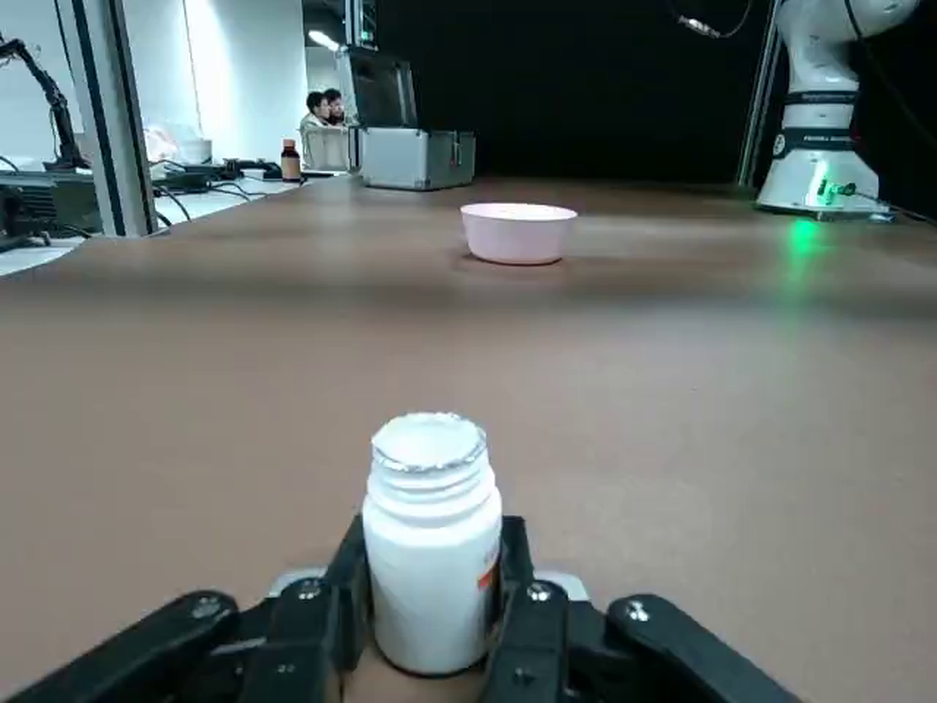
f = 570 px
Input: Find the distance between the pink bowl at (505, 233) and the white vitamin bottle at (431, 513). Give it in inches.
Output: 17.7 inches
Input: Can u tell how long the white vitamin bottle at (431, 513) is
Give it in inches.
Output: 2.4 inches
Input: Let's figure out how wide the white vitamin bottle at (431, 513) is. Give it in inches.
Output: 1.2 inches
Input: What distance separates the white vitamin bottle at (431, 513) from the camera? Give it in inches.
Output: 4.8 inches
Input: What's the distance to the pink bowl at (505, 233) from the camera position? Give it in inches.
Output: 21.4 inches
